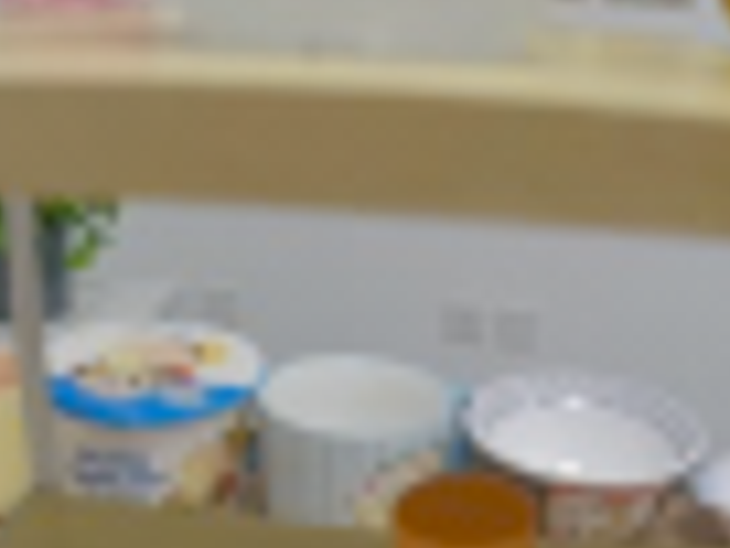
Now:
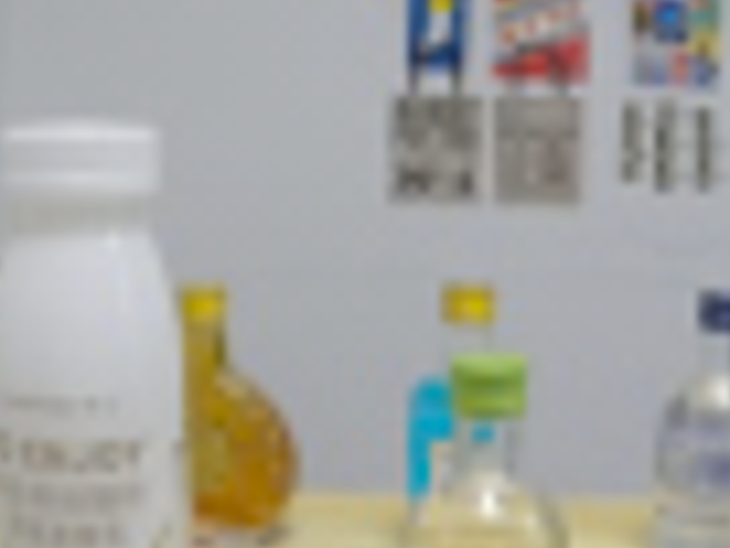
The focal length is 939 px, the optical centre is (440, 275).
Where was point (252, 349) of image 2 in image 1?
hidden
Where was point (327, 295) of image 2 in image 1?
hidden
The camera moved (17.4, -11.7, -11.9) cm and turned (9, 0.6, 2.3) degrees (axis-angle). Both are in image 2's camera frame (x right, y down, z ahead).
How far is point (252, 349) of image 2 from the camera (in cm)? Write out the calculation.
Same point in image 1: hidden, so can't triangulate
Estimated depth ≈ 205.5 cm
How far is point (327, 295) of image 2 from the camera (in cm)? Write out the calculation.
Same point in image 1: hidden, so can't triangulate
Estimated depth ≈ 203.7 cm
